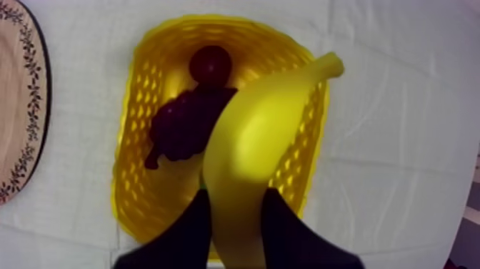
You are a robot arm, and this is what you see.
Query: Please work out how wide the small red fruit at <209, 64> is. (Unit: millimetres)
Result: Roughly 44 mm.
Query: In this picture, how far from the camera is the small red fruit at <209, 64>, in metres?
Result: Roughly 0.274 m.
